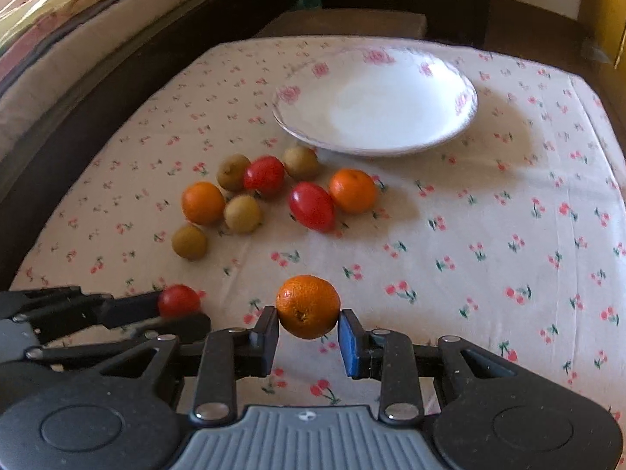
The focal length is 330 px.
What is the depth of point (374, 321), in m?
0.186
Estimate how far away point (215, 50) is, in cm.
44.4
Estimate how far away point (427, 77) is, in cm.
28.0
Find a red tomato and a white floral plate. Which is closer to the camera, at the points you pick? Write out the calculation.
Red tomato: pixel (311, 204), depth ~ 21.1 cm
White floral plate: pixel (357, 101), depth ~ 29.0 cm
Compare the depths: 21.1 < 29.0
Closer: red tomato
